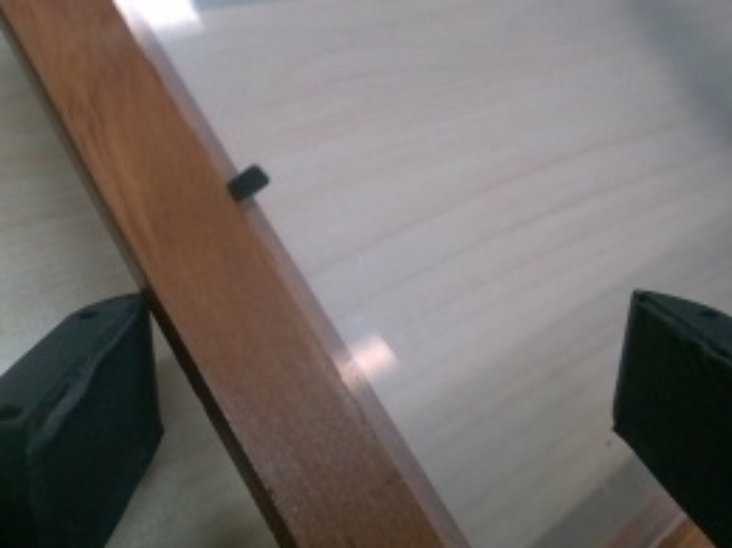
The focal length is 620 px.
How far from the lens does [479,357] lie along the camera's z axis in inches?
5.73

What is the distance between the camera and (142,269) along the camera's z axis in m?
0.08

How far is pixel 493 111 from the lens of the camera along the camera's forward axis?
190mm

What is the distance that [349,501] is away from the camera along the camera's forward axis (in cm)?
7.7

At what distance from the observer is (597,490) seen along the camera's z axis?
0.475 feet

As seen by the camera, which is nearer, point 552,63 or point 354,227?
point 354,227

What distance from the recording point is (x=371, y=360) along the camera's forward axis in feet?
0.42

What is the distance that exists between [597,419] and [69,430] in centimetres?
13.0

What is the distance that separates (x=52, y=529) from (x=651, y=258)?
0.18 meters

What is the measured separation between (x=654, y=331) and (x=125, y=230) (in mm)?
75

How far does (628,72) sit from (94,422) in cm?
22.2

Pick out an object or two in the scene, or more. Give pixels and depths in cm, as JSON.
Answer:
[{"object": "rail", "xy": [269, 374], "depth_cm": 8.3}]

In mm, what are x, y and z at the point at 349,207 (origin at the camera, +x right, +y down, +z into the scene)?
(-4, -16, 148)

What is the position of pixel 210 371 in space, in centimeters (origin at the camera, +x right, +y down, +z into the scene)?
(-2.1, 1.3, 8.0)

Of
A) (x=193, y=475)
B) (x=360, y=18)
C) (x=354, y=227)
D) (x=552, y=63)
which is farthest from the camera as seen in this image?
(x=552, y=63)

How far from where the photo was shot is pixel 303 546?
0.242 ft

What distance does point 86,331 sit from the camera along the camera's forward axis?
76 millimetres

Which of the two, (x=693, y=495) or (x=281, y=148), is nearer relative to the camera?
(x=693, y=495)
